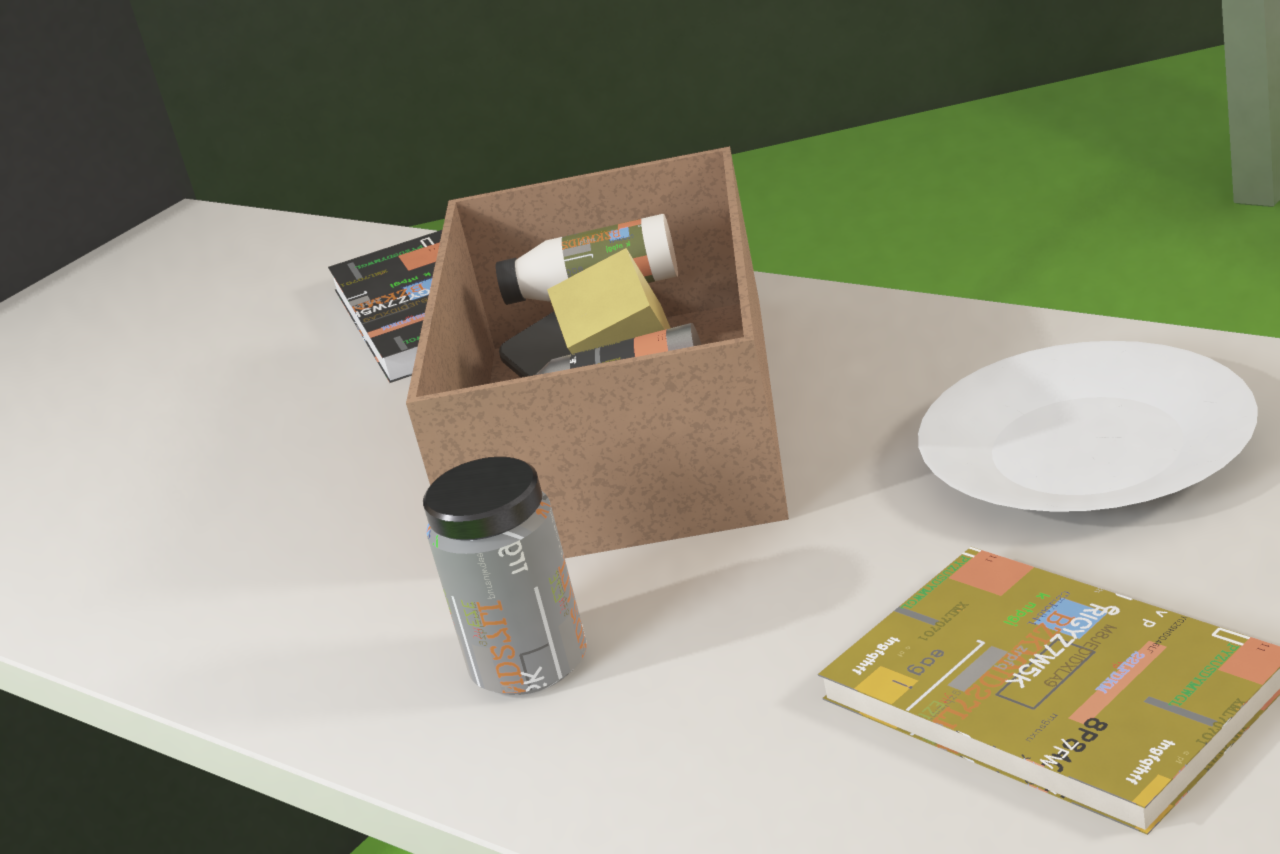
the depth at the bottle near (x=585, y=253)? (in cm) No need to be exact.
I'd estimate 129 centimeters.

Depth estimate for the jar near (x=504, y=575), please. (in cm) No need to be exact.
About 100 centimeters.

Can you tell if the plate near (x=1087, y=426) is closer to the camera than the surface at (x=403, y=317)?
yes

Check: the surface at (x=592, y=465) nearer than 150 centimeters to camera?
yes

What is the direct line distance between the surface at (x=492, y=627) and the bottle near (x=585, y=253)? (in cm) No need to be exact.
Around 35 centimeters.

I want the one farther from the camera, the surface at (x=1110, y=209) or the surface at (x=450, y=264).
The farther one is the surface at (x=1110, y=209).

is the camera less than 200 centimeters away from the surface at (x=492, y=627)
yes

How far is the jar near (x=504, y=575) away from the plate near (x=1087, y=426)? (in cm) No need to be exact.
About 38 centimeters apart.

